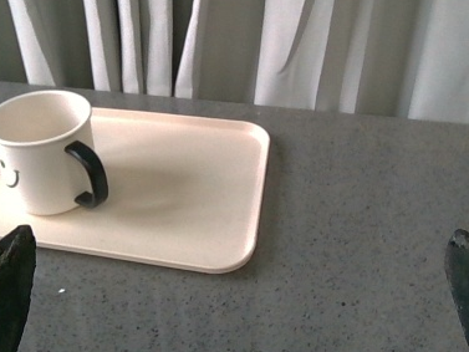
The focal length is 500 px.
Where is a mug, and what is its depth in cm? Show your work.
Position in the image: (39, 131)
Endpoints: (32, 92), (58, 212)
Size in pixels = √((58 − 32)² + (212 − 92)²) = 123 px
Real size ≈ 12.2 cm
Distance from the camera = focal length × real size ÷ size in pixels = 500 × 12.2 ÷ 123 = 49.6 cm
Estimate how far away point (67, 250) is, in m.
0.42
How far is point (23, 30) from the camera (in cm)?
64.6
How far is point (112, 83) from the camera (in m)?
0.67
